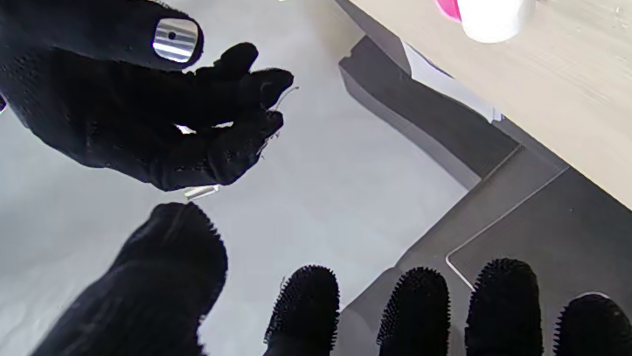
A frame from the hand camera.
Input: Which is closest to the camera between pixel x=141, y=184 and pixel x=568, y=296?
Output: pixel x=568, y=296
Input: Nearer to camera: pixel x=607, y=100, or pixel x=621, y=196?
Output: pixel x=607, y=100
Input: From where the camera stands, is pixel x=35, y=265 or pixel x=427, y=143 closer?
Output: pixel x=427, y=143
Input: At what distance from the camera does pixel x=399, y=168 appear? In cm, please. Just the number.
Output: 64.4
